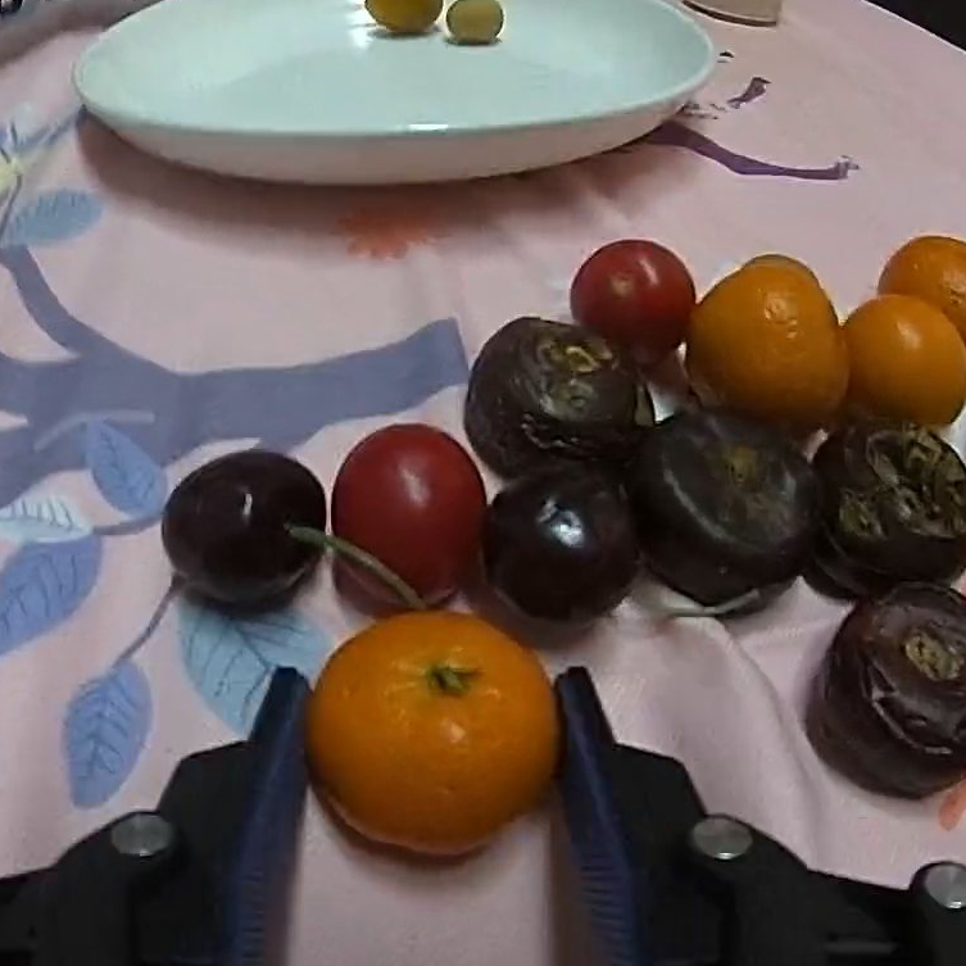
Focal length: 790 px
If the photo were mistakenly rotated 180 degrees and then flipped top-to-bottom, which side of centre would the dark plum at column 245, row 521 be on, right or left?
right

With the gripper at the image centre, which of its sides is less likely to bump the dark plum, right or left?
right

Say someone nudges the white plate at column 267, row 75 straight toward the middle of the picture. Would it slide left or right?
right

